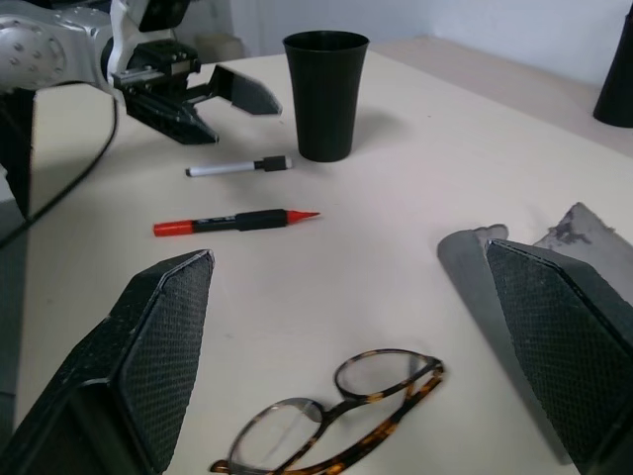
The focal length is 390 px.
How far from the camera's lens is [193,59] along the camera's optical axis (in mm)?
317

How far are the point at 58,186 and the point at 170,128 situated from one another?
184mm

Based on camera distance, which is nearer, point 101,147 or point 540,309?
point 540,309

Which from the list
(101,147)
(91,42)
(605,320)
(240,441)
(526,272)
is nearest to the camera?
(605,320)

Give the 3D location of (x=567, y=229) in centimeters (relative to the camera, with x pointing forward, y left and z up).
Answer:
(29.2, -19.3, 0.6)

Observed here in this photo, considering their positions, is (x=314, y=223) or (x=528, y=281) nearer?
(x=528, y=281)

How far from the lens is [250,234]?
331 mm

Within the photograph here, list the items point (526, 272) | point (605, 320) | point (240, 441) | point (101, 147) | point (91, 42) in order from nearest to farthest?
1. point (605, 320)
2. point (526, 272)
3. point (240, 441)
4. point (91, 42)
5. point (101, 147)

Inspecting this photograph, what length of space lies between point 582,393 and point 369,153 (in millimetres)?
389

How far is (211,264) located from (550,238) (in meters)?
0.288

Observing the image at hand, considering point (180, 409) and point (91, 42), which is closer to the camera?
point (180, 409)

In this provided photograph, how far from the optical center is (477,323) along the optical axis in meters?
0.252

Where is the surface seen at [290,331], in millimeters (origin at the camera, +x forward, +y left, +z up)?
(253, 14, -61)

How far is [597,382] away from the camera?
0.063m

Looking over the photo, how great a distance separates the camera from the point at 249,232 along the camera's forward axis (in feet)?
1.095

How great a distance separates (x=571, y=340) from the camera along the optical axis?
0.069 meters

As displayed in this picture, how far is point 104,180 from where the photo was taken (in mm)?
397

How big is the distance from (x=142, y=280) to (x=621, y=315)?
8.3 centimetres

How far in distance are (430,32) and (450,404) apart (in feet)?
2.735

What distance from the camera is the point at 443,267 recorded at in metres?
0.294

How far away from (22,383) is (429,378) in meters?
0.241

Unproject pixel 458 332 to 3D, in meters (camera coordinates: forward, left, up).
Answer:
(0.248, -0.094, -0.061)

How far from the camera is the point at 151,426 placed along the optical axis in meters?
0.064
